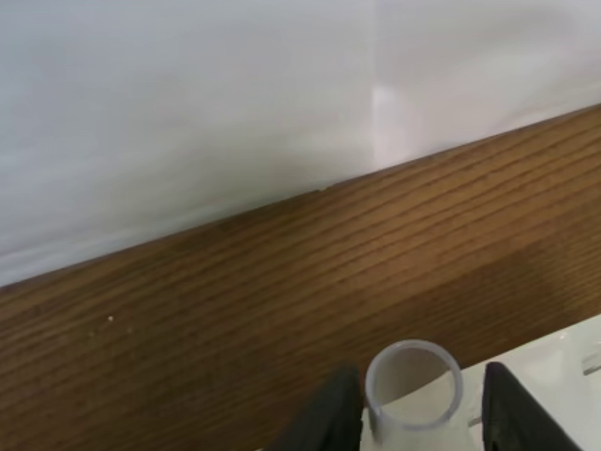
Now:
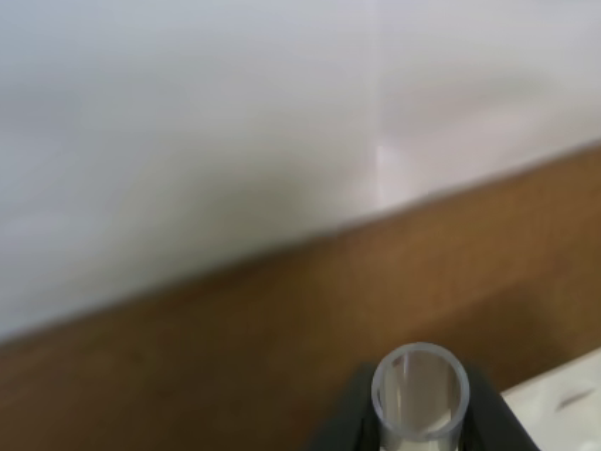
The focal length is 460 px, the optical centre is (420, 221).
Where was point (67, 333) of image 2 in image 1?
[21, 296]
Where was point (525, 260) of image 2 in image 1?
[538, 219]
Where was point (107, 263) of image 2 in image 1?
[64, 215]
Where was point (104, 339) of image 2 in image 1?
[63, 303]
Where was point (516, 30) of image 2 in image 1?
out of view
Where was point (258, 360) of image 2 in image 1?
[237, 327]
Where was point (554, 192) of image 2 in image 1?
[570, 147]
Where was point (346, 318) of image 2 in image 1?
[337, 281]
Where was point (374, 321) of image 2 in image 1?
[369, 284]
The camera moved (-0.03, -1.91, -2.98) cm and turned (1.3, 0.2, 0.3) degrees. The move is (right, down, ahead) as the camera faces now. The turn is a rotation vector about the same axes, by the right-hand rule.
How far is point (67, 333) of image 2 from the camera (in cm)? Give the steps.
Match in image 1: (21, 296)
Lens distortion: small
With the camera's turn undone = (21, 296) rotated by (-1.3, -0.2, -0.3) degrees = (17, 309)
Parallax in x = 17 - 67 = -50 px
Pixels from centre = 17 - 420 = -403 px
Depth = (focal length · move right - pixels from centre · move ahead) / parallax = (460 · (-0.03) - (-403) · (-2.98)) / (-50) = (-13.8 - 1200.94) / (-50) = -1214.74 / (-50) = 24.3 cm
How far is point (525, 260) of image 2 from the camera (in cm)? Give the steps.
Match in image 1: (538, 219)
Lens distortion: small
With the camera's turn undone = (538, 219) rotated by (-1.3, -0.2, -0.3) degrees = (536, 229)
Parallax in y = 229 - 260 = -31 px
Pixels from centre = 229 - 221 = 8 px
Depth = (focal length · move down - pixels from centre · move ahead) / parallax = (460 · (-1.91) - 8 · (-2.98)) / (-31) = (-878.6 - (-23.84)) / (-31) = -854.76 / (-31) = 27.6 cm
